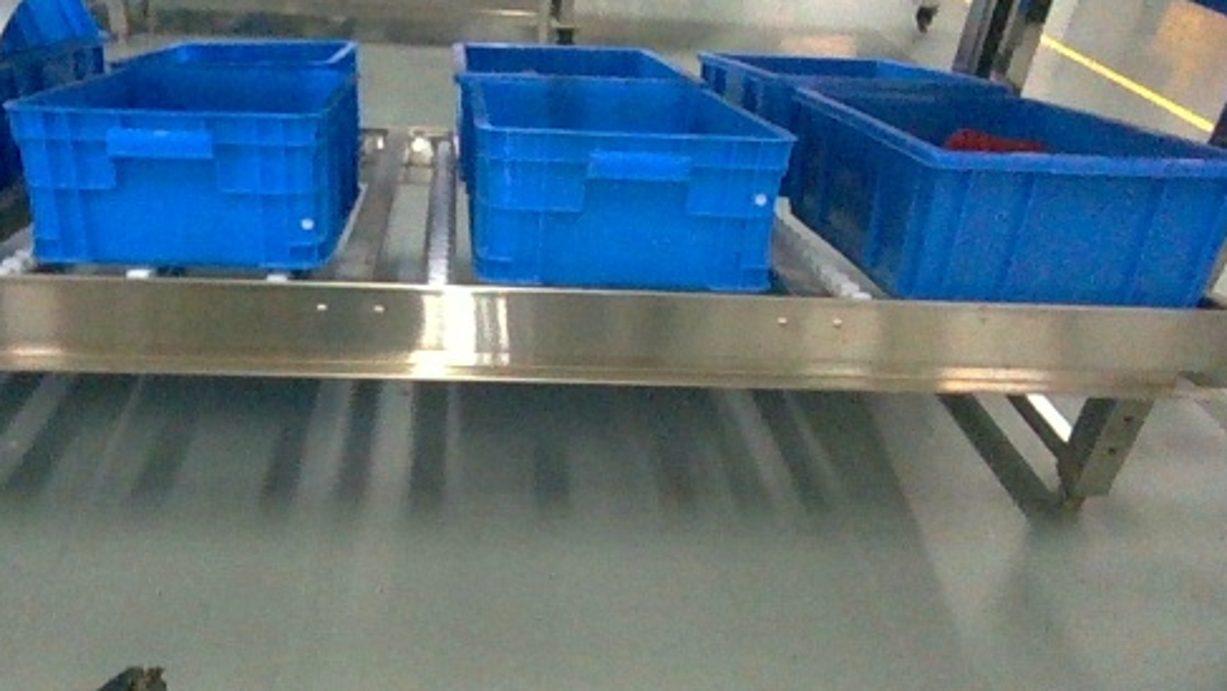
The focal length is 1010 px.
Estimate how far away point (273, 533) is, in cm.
124.4
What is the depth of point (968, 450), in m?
1.453
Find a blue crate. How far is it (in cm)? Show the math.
Pixel: (610, 180)
Edges: (474, 178), (776, 188)
Size in pixels = sqrt((776 - 474)^2 + (188 - 178)^2) = 302 px
True size ≈ 30.7 cm
Distance = focal length * true size / size in pixels = 1010 * 30.7 / 302 = 102.7 cm
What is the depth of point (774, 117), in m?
1.457
